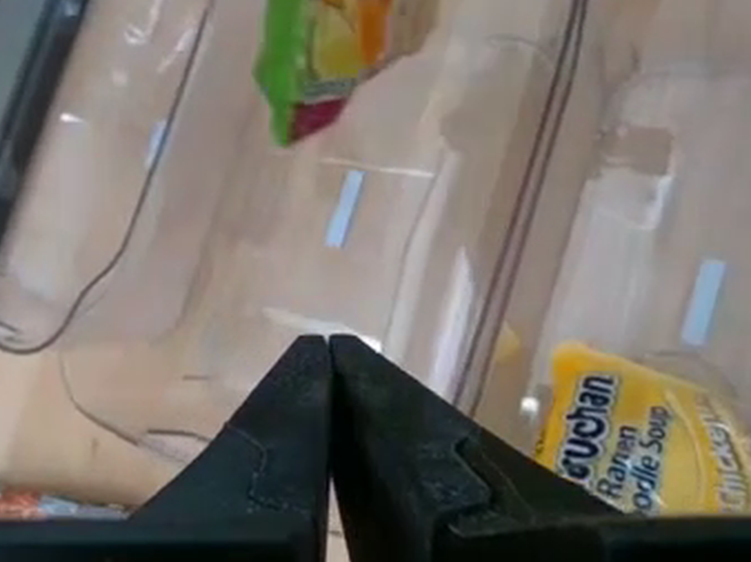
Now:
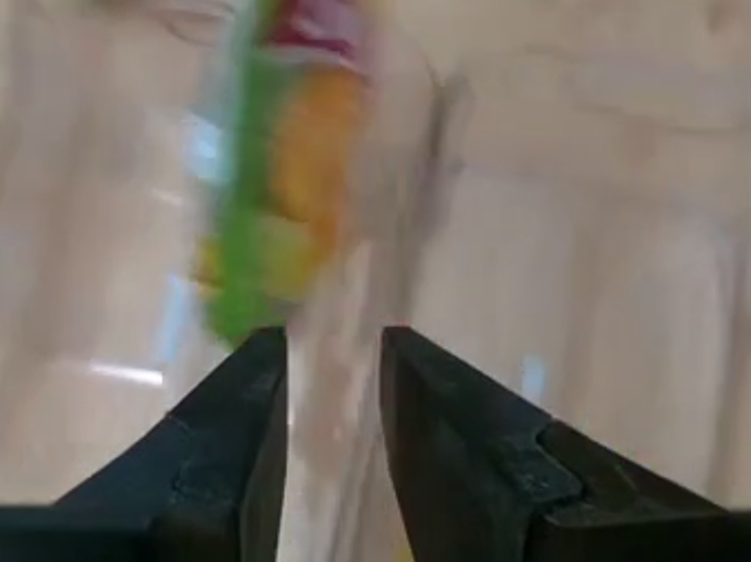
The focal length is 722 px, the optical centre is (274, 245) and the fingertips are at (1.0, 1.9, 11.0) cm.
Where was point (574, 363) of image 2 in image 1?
out of view
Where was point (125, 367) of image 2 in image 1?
[299, 253]
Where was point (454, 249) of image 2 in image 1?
[631, 149]
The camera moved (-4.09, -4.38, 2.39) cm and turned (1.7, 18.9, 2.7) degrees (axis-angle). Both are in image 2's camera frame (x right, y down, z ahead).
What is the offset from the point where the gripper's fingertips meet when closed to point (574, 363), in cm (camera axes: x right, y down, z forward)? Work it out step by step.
In image 1: out of view, so can't triangulate
Depth by eye ≈ 33.9 cm
Right of the camera = (x − centre x) × depth ÷ focal length = (574 − 274) × 33.9 ÷ 722 = 14.1 cm
Down from the camera = (y − centre y) × depth ÷ focal length = (363 − 245) × 33.9 ÷ 722 = 5.5 cm
From the fingertips = (right, down, depth) − fingertips = (14.1, 5.5, 33.9) − (1.0, 1.9, 11.0) = (13.1, 3.6, 22.9) cm
Between the fingers? no
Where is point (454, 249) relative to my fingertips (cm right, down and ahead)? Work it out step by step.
In image 1: (631, 149)
Lens distortion: small
Corrected for the turn = (631, 149) rotated by (-1.7, -18.9, -2.7) degrees = (363, 169)
Parallax in x = 363 − 454 = -91 px
Pixels from centre = 363 − 274 = 89 px
Depth = (focal length × move right − pixels from centre × move ahead) ÷ parallax = (722 × (-4.09) − 89 × 2.39) ÷ (-91) = (-2952.98 − 212.71) ÷ (-91) = -3165.69 ÷ (-91) = 34.8 cm
Right of the camera = (x − centre x) × depth ÷ focal length = (454 − 274) × 34.8 ÷ 722 = 8.7 cm
Down from the camera = (y − centre y) × depth ÷ focal length = (249 − 245) × 34.8 ÷ 722 = 0.2 cm
From the fingertips = (right, down, depth) − fingertips = (8.7, 0.2, 34.8) − (1.0, 1.9, 11.0) = (7.7, -1.7, 23.8) cm
Between the fingers? no
